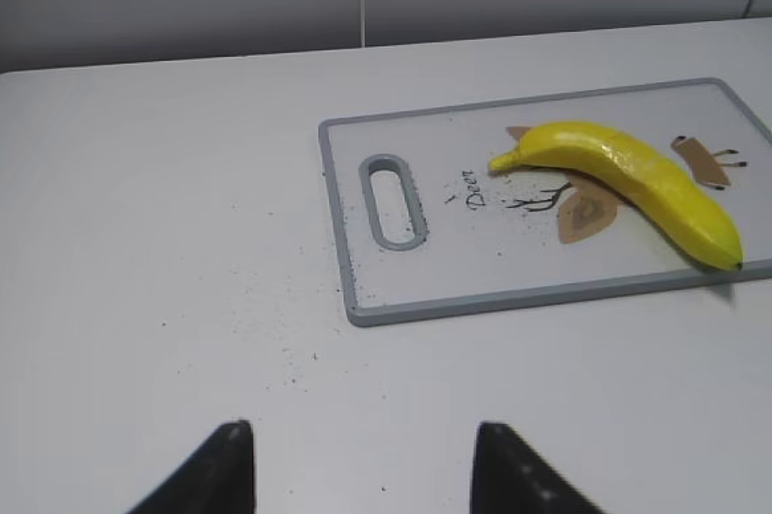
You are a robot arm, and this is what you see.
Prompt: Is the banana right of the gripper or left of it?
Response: Right.

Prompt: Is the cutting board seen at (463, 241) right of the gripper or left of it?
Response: Right.

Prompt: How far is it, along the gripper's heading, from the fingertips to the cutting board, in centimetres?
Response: 35.4cm.

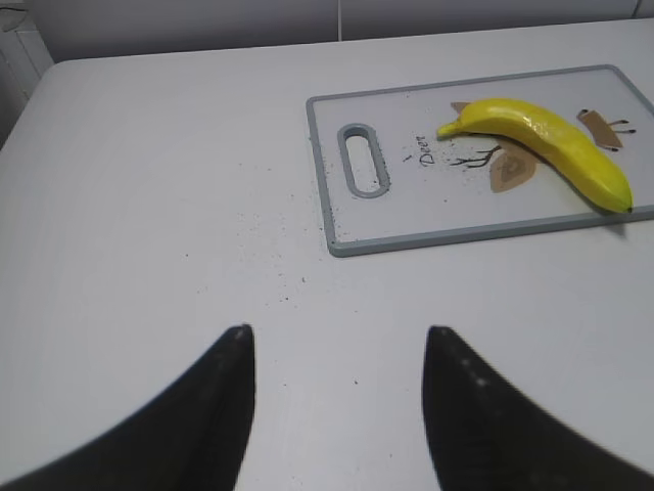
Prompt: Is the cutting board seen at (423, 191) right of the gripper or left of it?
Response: Right.

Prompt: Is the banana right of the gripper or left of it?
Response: Right.

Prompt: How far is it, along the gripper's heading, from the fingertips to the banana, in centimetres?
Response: 36.2cm.

